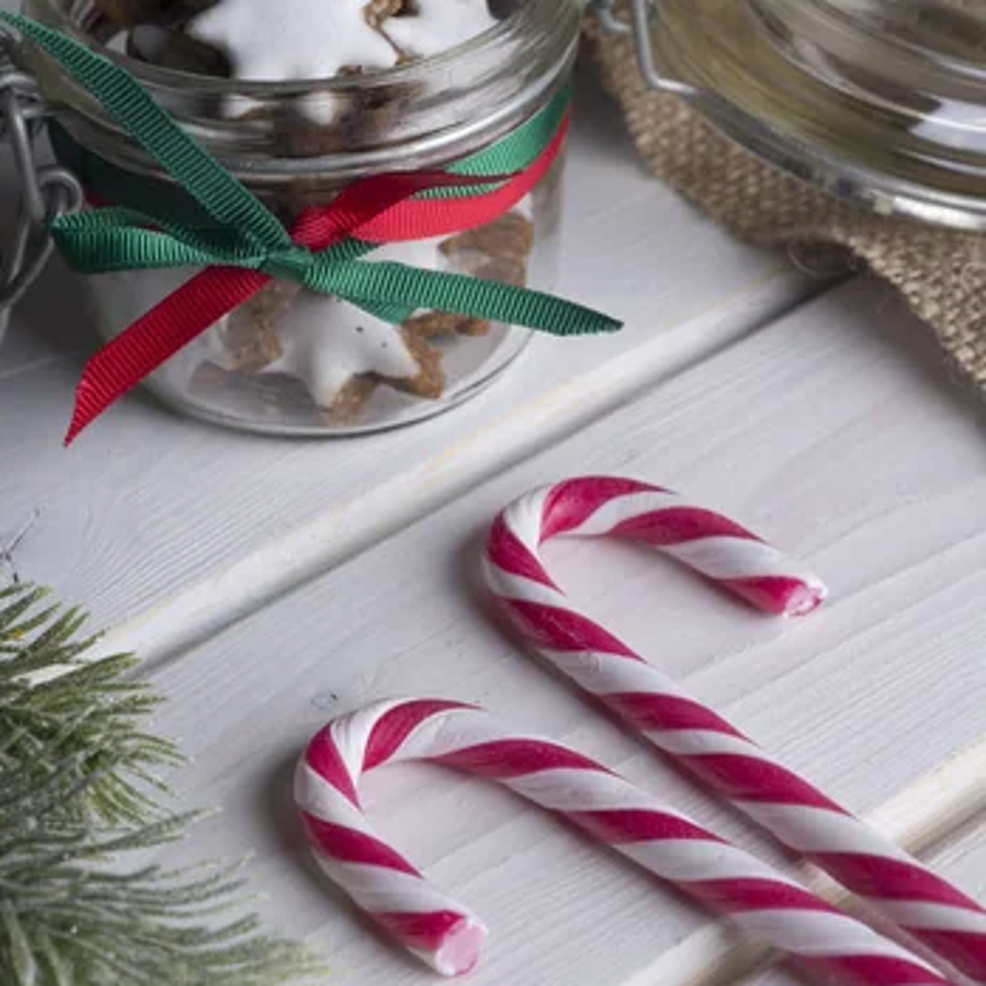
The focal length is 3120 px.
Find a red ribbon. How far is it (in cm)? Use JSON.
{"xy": [315, 235], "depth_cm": 53.8}
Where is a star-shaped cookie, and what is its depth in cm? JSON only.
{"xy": [300, 9], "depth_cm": 54.0}
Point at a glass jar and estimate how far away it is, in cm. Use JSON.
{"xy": [292, 125], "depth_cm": 52.8}
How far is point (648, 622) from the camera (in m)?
0.54
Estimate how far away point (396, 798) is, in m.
0.51
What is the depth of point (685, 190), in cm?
62.7
